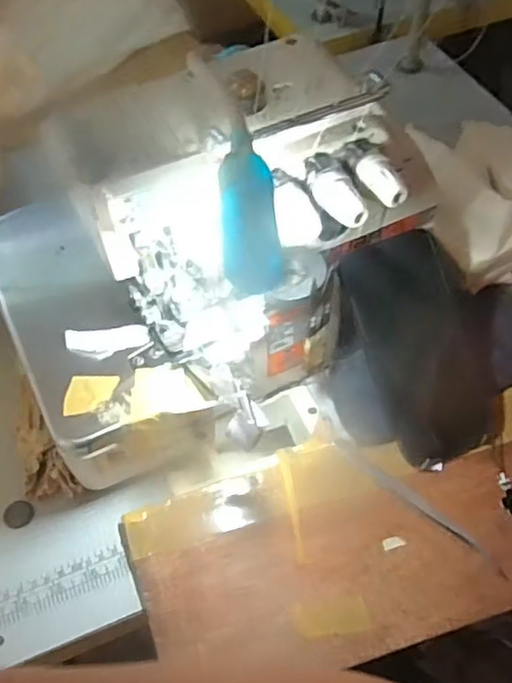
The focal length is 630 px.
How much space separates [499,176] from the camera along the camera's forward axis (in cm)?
59.1

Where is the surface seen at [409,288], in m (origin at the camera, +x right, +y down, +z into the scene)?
(0.115, -0.035, 0.490)

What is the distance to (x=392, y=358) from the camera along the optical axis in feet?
1.603

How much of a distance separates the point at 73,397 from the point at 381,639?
26.1cm

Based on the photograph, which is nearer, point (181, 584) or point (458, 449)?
point (181, 584)

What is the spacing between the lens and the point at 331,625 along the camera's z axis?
1.337 feet

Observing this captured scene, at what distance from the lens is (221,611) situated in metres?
0.411

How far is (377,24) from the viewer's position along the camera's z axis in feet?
2.814

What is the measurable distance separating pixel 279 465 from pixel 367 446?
6.9cm

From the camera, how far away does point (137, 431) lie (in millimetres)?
407

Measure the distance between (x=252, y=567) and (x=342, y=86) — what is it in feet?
1.054

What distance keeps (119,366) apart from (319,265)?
0.488 ft

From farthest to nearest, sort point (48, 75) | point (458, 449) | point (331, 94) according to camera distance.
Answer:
point (48, 75) > point (458, 449) > point (331, 94)

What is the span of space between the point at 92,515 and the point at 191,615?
0.355 ft

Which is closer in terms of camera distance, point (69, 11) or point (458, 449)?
point (458, 449)

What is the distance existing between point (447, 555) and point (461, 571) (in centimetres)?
1.4

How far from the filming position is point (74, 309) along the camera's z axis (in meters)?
0.454

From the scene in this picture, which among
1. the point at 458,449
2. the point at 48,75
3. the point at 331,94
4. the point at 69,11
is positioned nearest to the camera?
the point at 331,94

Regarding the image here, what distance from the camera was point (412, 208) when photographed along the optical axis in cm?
47.0

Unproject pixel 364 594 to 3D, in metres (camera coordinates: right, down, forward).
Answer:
(0.074, 0.177, 0.420)

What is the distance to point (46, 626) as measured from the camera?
406 mm

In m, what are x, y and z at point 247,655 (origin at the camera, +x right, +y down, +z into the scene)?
(-0.006, 0.210, 0.394)

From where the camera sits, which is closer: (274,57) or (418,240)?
(274,57)
